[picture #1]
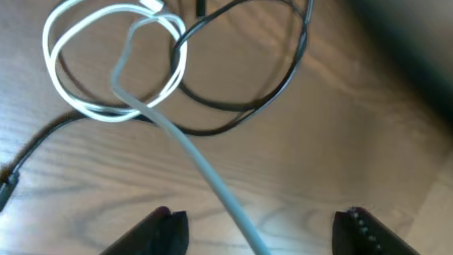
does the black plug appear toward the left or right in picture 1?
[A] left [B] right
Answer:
A
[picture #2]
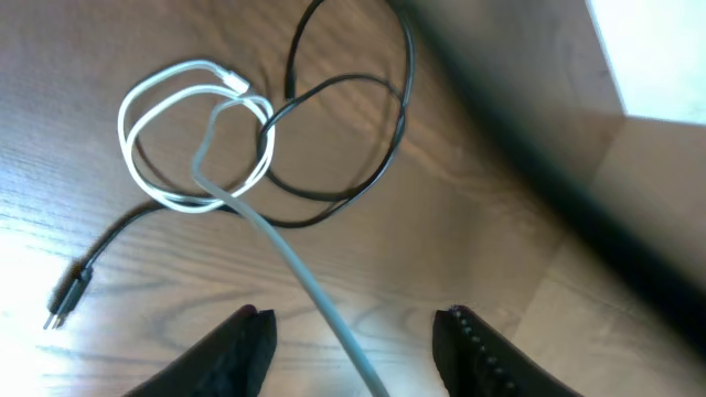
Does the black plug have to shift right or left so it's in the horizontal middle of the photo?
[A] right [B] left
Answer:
A
